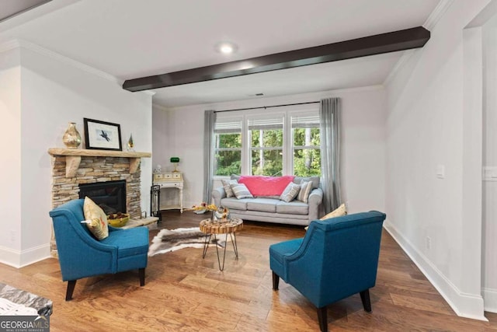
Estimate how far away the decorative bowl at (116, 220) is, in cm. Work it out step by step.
Opposite edges: (107, 219), (129, 219)
True span ≈ 32.9 cm
Span in the image = 129 − 107 = 22 px
Focal length ≈ 230 px
Depth = focal length × true span ÷ span in the image = 230 × 32.9 ÷ 22 = 344.0 cm
